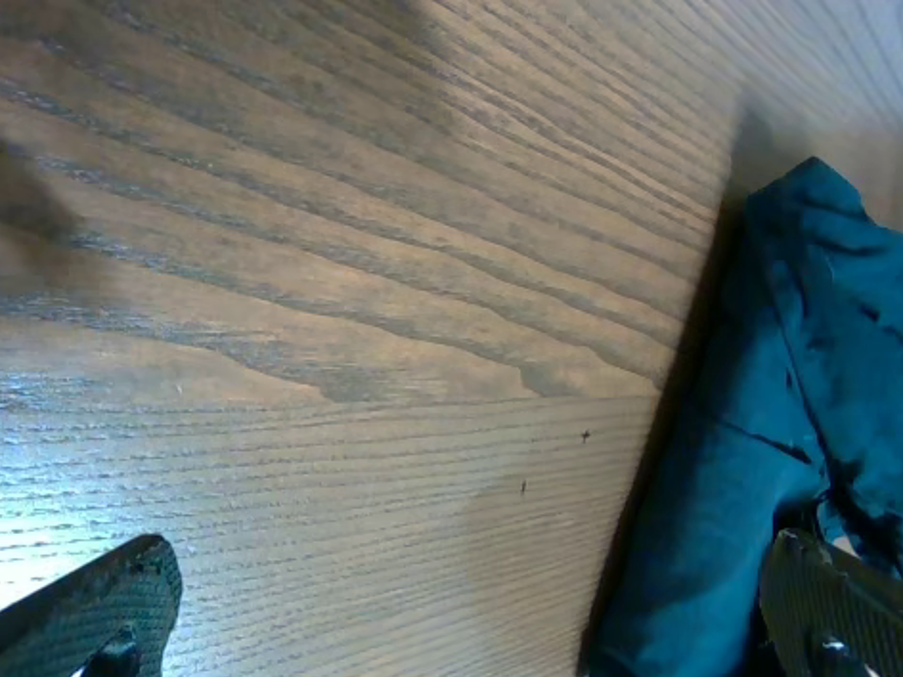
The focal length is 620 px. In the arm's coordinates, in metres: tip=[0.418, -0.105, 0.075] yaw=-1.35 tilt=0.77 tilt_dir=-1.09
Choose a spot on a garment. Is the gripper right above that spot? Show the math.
Garment: at (814, 381)
Where the gripper would land: (235, 410)
Offset right in the image ~ 0.250 m
Offset up in the image ~ -0.036 m, ignoring height (the point only appears above the landing spot because of the viewpoint)
Image right, in the arm's axes = (cos(yaw), sin(yaw)) = (cos(-1.35), sin(-1.35)) = (0.219, -0.976)
Image up, in the arm's axes = (-sin(yaw), cos(yaw)) = (0.976, 0.219)
Move = offset right * image right + offset up * image up = 0.250 * (0.219, -0.976) + (-0.036) * (0.976, 0.219) = (0.020, -0.252) m
New position = tip + move = (0.418, -0.105) + (0.020, -0.252) = (0.438, -0.357) m
Distance to move = sqrt(0.020**2 + (-0.252)**2) = 0.253 m
Lined up (within 0.02 m)? 0.253 >= 0.02, so no
